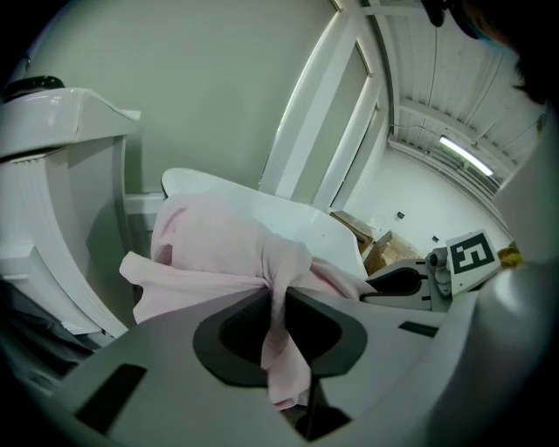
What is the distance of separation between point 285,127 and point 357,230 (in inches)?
41.82

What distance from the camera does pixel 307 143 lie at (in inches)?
34.14

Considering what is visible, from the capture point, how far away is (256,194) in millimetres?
781

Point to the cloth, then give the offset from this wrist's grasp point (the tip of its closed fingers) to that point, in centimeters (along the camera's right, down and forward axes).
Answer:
[280,287], offset (-0.5, -0.3, -1.3)

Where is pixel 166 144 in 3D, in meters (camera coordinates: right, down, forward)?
(-0.526, -0.377, 0.459)

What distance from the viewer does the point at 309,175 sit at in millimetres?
1399

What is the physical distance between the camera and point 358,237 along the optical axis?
1.090 m

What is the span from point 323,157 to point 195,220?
5.257ft

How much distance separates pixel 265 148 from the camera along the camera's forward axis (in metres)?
0.873

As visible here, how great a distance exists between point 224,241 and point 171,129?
71.4 cm

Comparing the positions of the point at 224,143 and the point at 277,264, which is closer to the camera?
the point at 277,264

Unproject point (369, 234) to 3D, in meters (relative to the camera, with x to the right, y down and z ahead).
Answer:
(0.907, 0.109, 1.143)

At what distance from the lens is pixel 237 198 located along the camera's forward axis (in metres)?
0.681

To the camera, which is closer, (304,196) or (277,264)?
(277,264)

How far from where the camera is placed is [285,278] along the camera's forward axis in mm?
101

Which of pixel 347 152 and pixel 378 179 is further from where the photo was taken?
pixel 378 179

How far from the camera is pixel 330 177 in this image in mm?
1604

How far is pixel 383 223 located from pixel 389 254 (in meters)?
2.249
